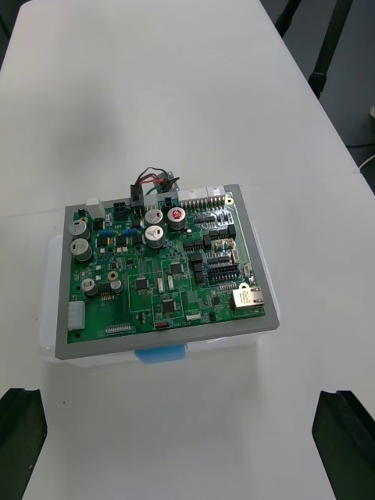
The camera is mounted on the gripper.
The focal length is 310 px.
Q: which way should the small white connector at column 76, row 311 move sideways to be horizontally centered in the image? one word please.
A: right
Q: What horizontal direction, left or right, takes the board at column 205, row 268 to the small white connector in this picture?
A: left
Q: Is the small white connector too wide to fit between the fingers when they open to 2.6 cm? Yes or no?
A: no
